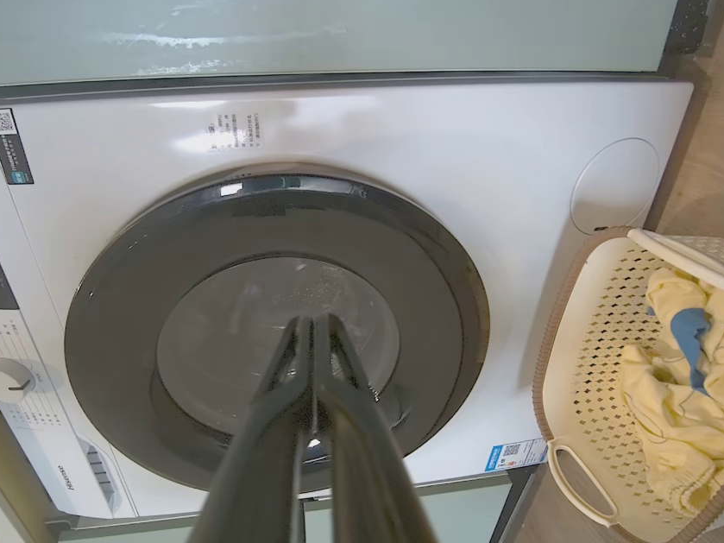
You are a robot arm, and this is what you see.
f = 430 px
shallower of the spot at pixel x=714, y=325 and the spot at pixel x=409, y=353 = spot at pixel x=714, y=325
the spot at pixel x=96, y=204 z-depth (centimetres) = 38.2
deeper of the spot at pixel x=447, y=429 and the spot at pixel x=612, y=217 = spot at pixel x=447, y=429
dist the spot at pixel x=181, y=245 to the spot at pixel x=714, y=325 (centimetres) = 50.0
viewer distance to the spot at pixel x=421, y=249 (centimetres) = 43.6
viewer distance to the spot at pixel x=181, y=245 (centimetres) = 39.0
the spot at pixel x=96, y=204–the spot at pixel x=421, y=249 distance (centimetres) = 32.0
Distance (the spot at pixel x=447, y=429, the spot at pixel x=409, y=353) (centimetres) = 18.8
